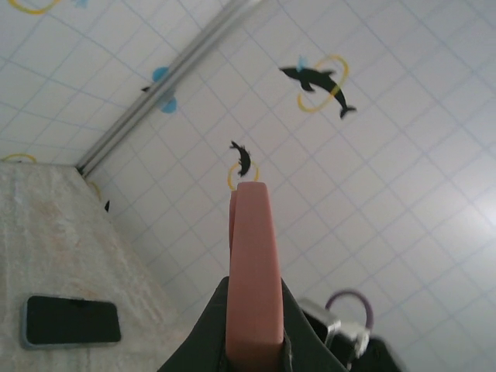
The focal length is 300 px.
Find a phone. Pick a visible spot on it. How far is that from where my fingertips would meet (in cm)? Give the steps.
Where the fingertips would meet: pixel (251, 292), depth ≈ 9.6 cm
Phone: pixel (56, 322), depth ≈ 42.2 cm
Forward = object depth − fingertip depth = 42.2 − 9.6 = 32.6 cm
Right of the fingertips ≈ -27.0 cm
Down from the fingertips ≈ 15.6 cm
Distance = √(forward² + right² + down²) = √(32.6² + (-27.0)² + 15.6²) = 45.1 cm
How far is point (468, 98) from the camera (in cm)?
60.3
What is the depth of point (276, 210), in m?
0.692
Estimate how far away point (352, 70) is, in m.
0.650
